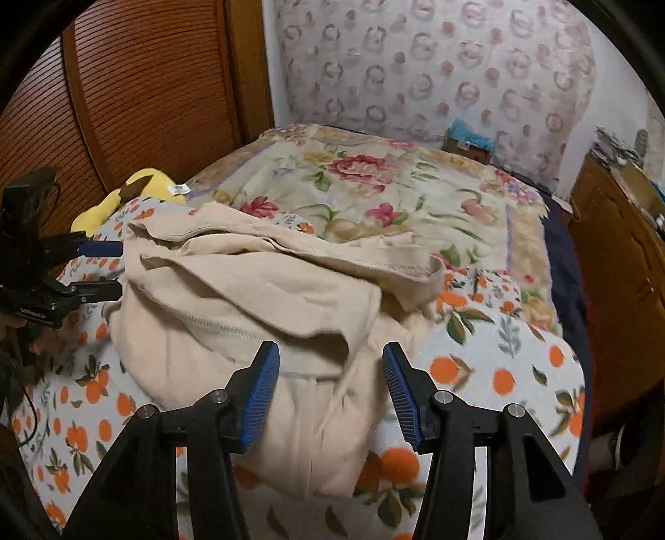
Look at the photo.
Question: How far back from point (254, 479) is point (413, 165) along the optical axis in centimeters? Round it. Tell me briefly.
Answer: That's about 81 cm.

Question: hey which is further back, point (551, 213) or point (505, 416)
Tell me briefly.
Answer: Point (551, 213) lies farther out.

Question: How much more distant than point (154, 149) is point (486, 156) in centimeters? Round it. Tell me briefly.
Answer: The gap is 53 cm.

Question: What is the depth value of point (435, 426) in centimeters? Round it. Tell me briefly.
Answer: About 7 cm from the camera.

